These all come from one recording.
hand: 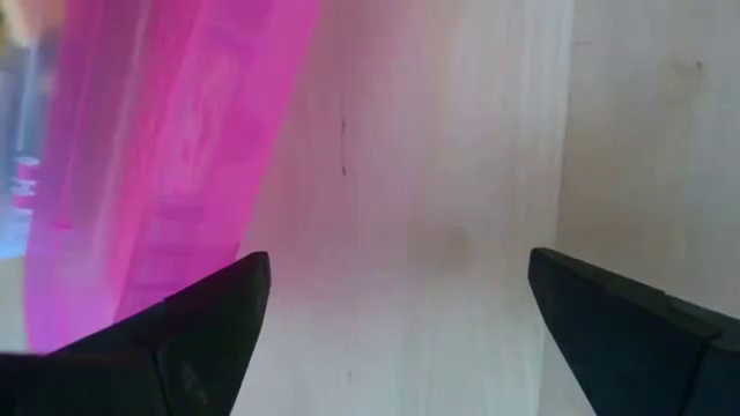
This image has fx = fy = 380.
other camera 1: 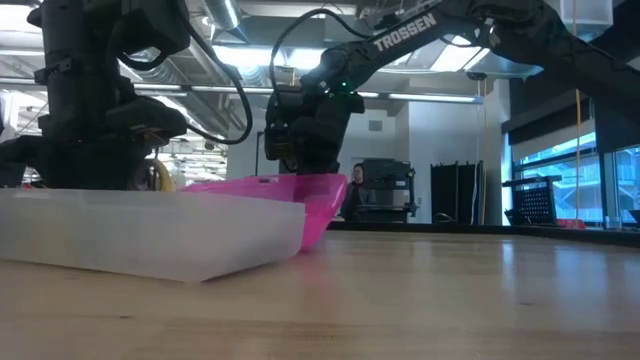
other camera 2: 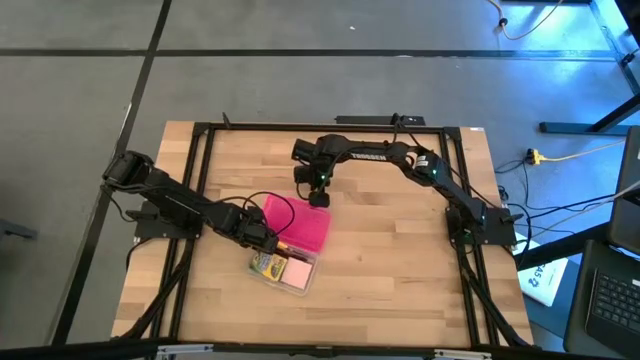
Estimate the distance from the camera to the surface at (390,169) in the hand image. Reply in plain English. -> About 5.2 inches from the camera.
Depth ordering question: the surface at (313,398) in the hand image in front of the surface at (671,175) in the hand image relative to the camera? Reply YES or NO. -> NO.
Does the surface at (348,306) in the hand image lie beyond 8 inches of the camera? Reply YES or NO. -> NO.
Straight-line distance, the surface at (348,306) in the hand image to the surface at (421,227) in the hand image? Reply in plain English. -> roughly 1.7 inches
